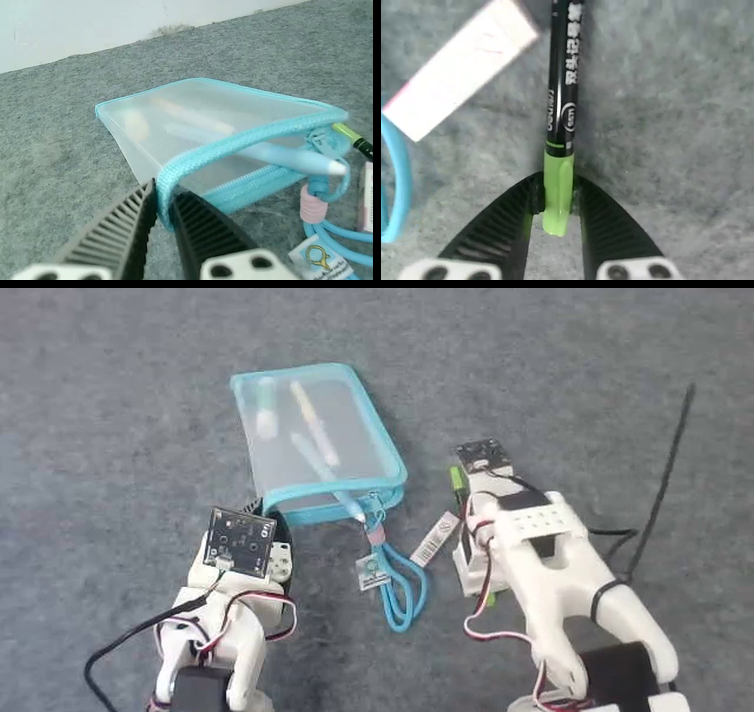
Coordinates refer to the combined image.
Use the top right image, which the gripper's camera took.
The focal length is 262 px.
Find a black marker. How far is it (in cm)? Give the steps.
Position in the image: (561, 82)
Edges: (546, 116), (575, 118)
Apparent size = √((575 − 546)² + (118 − 116)²) = 29 px
Physical size ≈ 1.1 cm
Depth = focal length × physical size ÷ apparent size = 262 × 1.1 ÷ 29 = 9.9 cm
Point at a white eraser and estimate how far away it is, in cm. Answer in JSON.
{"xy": [459, 72], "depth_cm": 8.7}
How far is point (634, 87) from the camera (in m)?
0.10
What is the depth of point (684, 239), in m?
0.13
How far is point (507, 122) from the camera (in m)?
0.11
